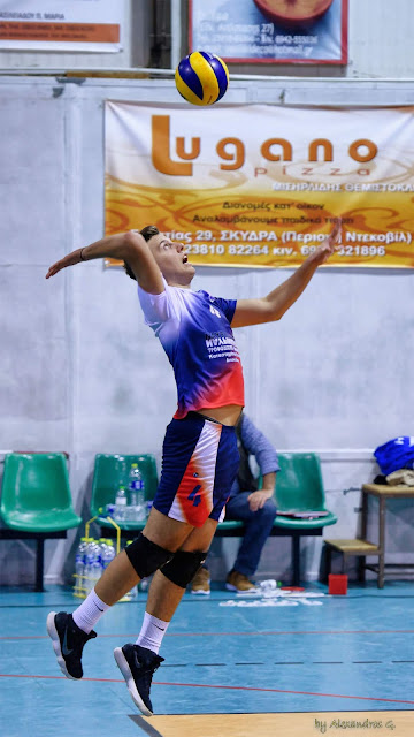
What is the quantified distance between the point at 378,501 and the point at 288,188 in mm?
2899

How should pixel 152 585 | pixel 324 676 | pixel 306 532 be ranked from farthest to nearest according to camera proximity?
1. pixel 306 532
2. pixel 324 676
3. pixel 152 585

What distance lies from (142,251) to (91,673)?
3987 mm

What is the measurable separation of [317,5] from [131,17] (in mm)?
1677

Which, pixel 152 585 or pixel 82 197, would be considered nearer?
pixel 152 585

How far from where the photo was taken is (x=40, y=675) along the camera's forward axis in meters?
11.4

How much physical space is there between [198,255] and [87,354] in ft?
4.33

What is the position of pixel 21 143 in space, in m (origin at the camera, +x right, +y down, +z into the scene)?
(-1.62, -1.97, 16.98)

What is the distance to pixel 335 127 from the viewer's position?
17.4 metres

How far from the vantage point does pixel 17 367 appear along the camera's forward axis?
17.0 m

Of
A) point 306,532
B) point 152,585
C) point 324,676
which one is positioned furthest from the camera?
point 306,532

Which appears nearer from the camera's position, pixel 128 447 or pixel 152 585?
pixel 152 585

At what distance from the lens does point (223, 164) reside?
17225mm

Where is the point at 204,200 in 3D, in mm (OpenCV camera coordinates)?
(-26, -1485, 17239)

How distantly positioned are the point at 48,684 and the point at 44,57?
7.79 metres

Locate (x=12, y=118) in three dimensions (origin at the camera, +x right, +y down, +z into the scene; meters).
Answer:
(-1.70, -2.18, 16.95)

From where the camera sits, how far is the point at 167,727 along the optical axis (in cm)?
934

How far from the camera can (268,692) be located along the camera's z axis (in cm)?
1069

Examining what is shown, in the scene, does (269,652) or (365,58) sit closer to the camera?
(269,652)

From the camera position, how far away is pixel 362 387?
57.9 ft

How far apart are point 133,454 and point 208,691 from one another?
646 cm

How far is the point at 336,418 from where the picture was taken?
17.6 meters

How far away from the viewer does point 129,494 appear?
16760mm
